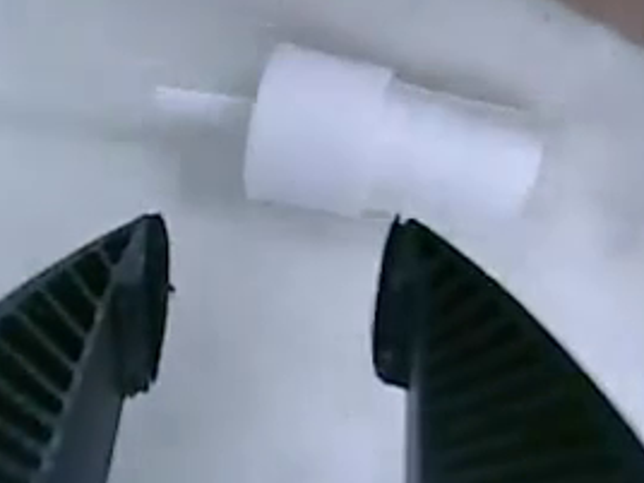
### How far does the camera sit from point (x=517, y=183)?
0.175 m

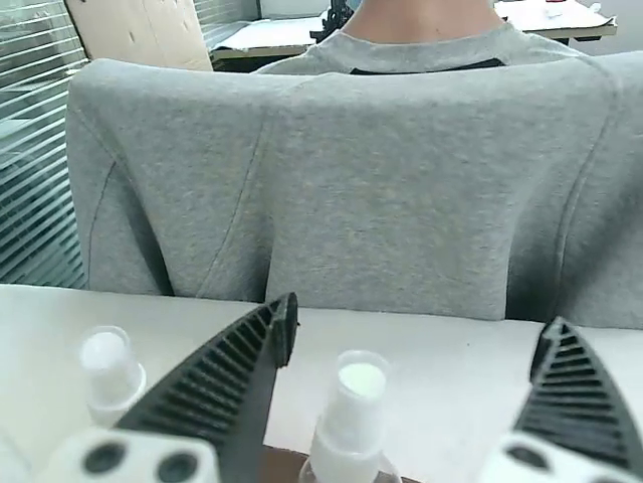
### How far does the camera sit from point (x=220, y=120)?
0.294 m

